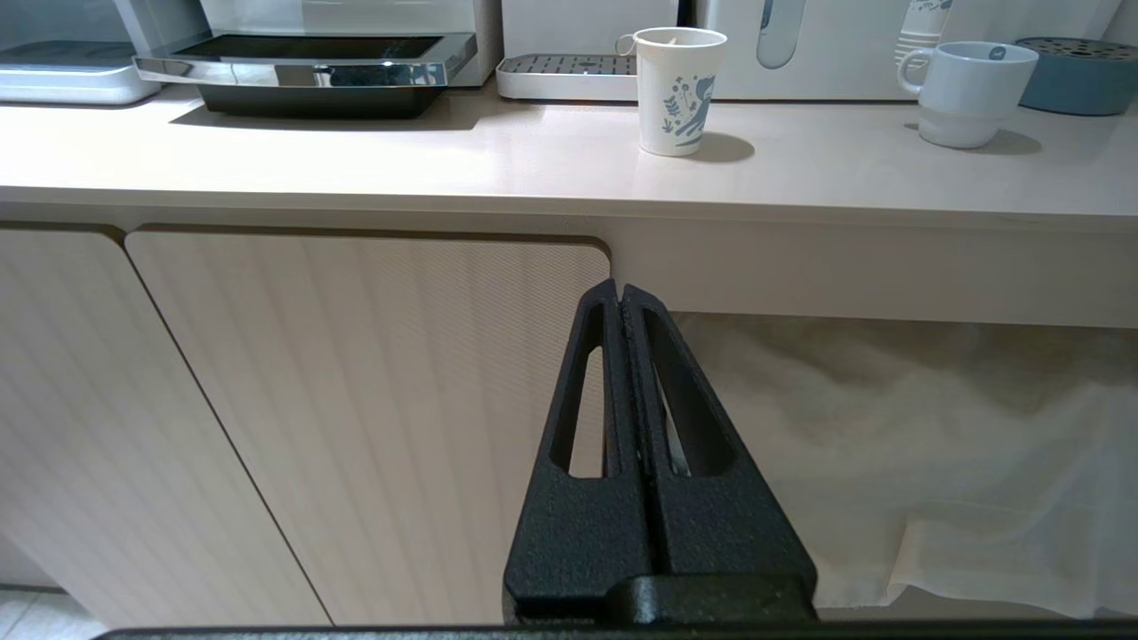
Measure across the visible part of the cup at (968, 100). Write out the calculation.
Real span: about 9.7 cm
Edges: (968, 42), (968, 148)
Apparent span = 148 - 42 = 106 px
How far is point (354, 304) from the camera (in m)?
0.505
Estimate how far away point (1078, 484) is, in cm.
69.5
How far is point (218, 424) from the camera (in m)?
0.623
